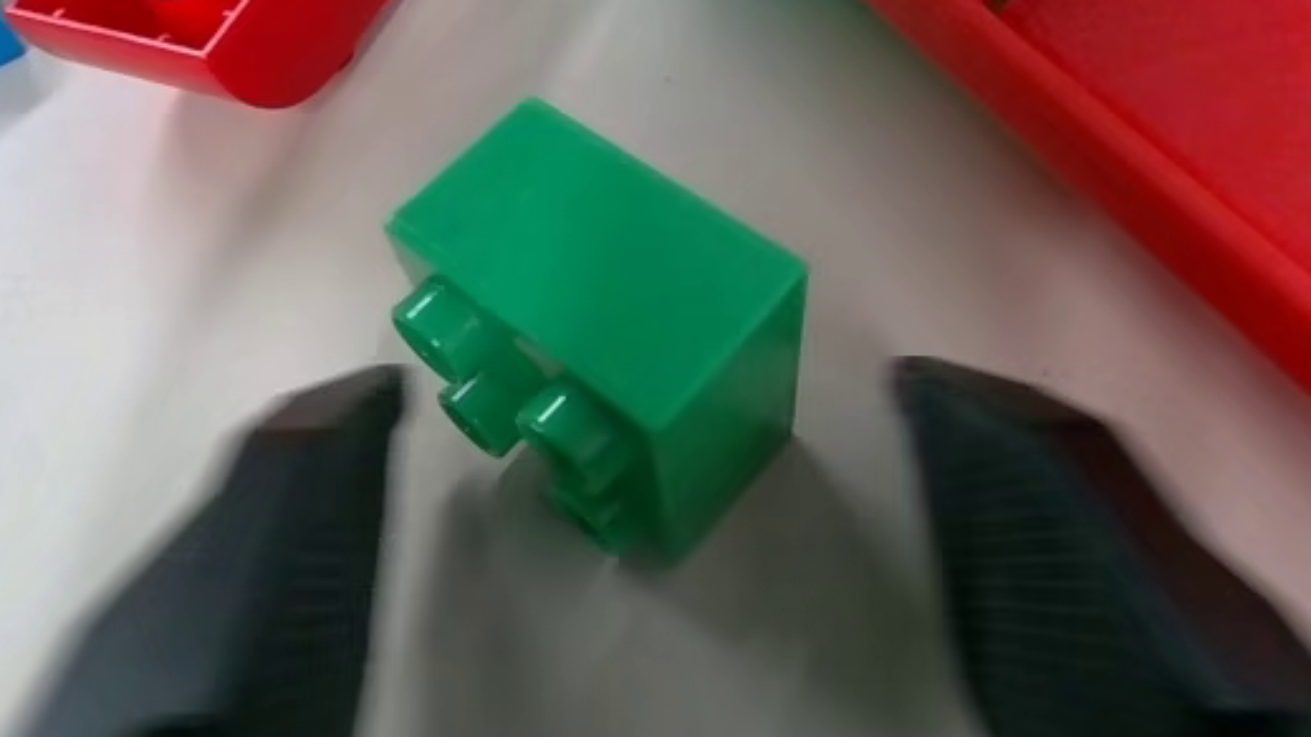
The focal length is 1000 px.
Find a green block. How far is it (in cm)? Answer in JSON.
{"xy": [597, 326], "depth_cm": 8.7}
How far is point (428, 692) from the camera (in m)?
0.096
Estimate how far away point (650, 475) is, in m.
0.086
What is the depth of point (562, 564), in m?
0.103
